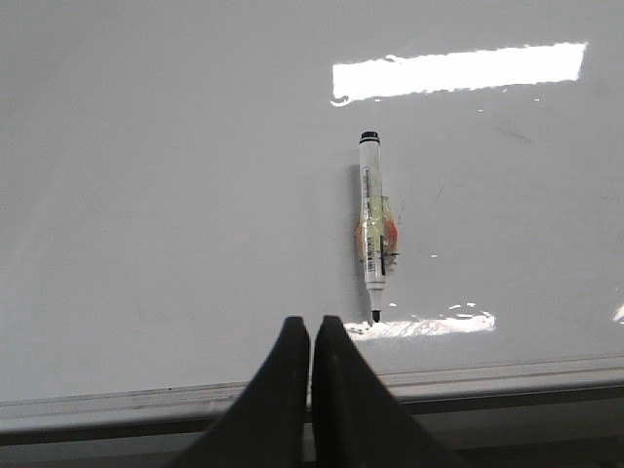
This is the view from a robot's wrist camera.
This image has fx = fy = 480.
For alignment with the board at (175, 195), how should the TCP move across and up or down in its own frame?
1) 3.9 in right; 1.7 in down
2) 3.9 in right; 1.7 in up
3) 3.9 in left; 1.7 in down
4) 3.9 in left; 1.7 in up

3

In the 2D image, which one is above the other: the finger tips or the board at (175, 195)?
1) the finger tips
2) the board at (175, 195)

2

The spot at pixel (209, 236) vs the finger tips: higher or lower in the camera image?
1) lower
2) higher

2

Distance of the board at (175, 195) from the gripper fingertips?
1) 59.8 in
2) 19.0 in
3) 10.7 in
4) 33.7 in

3

